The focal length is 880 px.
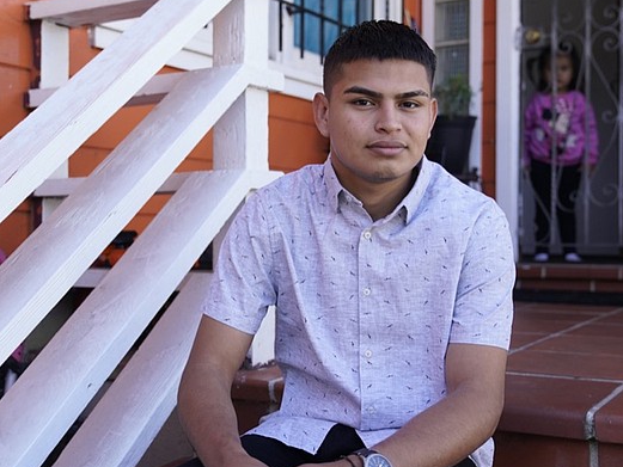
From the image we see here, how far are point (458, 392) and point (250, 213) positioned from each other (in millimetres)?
490

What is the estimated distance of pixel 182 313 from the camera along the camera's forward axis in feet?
6.76

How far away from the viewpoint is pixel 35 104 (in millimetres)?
2543

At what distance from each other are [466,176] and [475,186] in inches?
9.3

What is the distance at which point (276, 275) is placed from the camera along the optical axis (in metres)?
1.57

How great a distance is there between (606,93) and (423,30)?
220 centimetres

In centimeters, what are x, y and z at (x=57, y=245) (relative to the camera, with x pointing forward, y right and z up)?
(172, -50, -2)

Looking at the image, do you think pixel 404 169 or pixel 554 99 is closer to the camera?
pixel 404 169

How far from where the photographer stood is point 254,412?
2070 mm

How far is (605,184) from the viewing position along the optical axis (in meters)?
6.53

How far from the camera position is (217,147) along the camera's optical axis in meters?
2.26

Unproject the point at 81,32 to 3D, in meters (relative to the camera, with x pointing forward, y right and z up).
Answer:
(2.77, -0.72, 0.63)

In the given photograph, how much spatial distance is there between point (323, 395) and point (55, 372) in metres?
0.55

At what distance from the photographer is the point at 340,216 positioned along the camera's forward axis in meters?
1.52

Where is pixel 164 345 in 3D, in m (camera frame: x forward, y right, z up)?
(1.96, -0.33, -0.25)

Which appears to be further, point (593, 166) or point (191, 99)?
point (593, 166)

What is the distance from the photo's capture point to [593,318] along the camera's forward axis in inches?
139

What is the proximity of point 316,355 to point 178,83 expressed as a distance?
1.03 meters

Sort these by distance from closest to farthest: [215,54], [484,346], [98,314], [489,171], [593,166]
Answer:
[484,346], [98,314], [215,54], [489,171], [593,166]

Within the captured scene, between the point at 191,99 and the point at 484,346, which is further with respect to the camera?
the point at 191,99

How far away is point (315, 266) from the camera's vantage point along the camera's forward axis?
153cm

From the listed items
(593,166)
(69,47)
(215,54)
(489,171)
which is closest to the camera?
(215,54)

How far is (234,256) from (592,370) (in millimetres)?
1120
